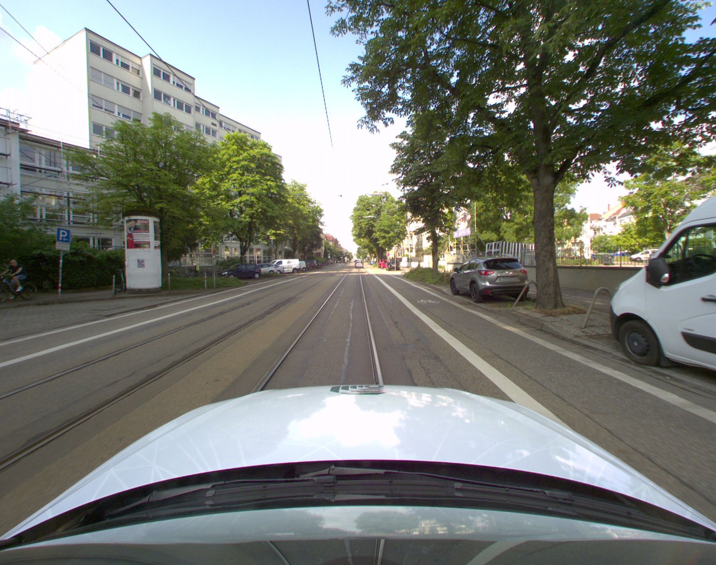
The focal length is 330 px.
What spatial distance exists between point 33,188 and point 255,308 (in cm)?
2576

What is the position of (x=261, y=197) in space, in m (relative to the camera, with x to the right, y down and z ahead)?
(-8.73, -7.57, 28.87)

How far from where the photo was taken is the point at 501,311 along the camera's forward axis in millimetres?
9776

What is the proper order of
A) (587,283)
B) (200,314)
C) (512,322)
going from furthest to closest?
(200,314) → (512,322) → (587,283)

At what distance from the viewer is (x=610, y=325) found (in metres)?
5.56

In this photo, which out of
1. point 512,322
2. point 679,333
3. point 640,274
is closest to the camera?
point 679,333

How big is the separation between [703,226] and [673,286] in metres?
0.82

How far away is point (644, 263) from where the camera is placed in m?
4.84

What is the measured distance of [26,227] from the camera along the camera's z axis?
13988mm

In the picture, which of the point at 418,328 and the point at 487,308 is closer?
the point at 418,328

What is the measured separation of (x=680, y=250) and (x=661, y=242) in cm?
28

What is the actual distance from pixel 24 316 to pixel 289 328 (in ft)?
32.3

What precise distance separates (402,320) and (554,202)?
4159 centimetres

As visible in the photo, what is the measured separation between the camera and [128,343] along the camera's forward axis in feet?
22.1

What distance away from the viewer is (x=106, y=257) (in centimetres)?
1964

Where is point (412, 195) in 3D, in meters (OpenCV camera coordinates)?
(3.63, -5.79, 21.71)

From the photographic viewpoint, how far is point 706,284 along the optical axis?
3.96 metres

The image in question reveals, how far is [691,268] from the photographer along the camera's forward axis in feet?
13.6

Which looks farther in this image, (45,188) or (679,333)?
(45,188)

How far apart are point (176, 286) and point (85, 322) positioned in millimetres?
10784

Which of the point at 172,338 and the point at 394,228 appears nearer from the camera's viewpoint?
the point at 172,338

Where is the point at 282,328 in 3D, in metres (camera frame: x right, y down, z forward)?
(-1.80, 1.05, 7.82)

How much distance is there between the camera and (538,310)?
9238 millimetres
